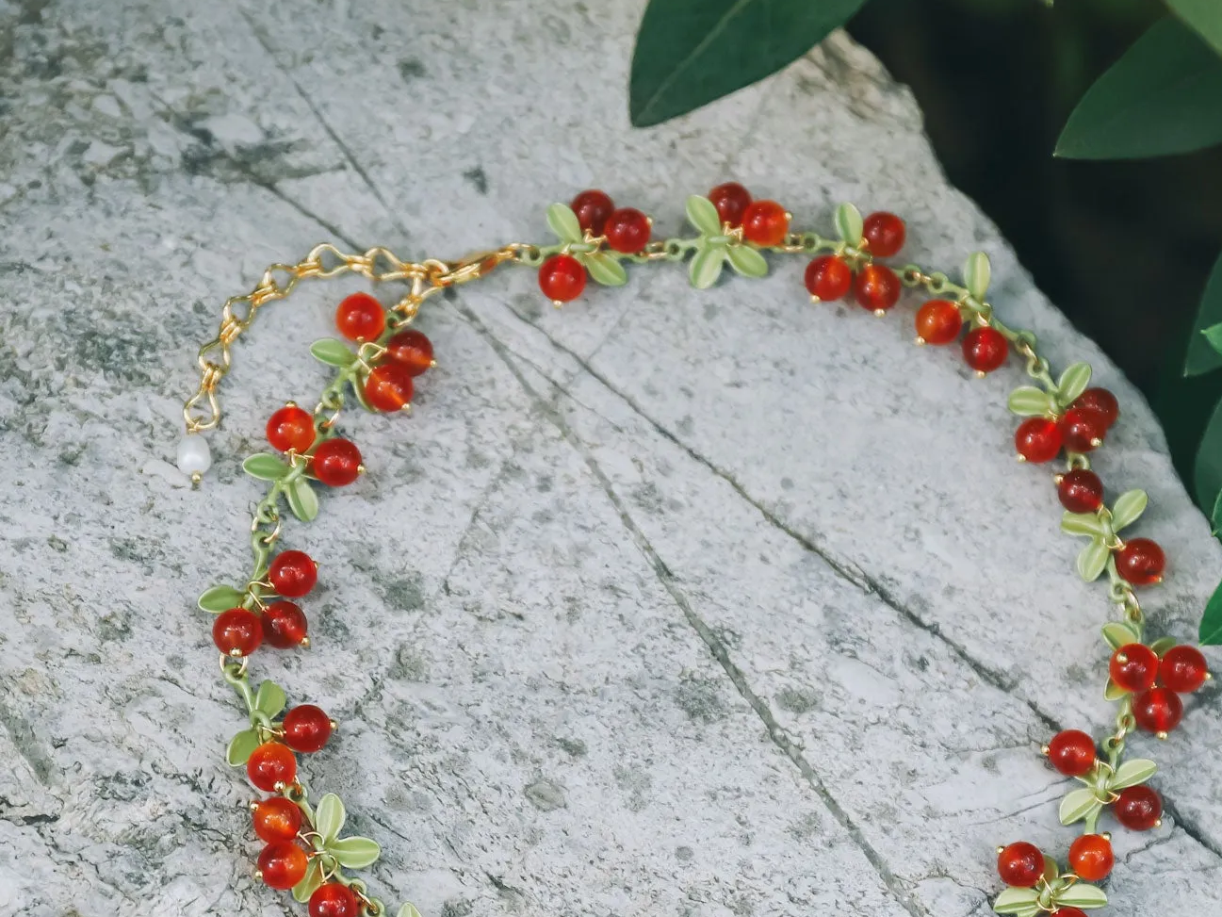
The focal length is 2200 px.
- please estimate depth for the cranberry necklace
Report lengths in inches.
- 11.5 inches.
